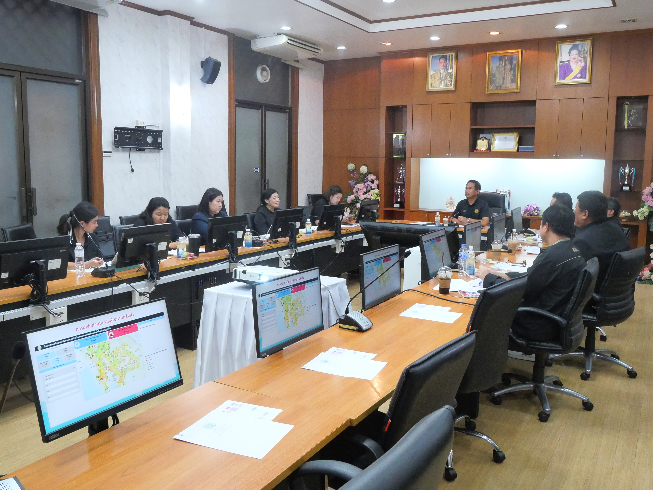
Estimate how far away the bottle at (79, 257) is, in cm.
365.7
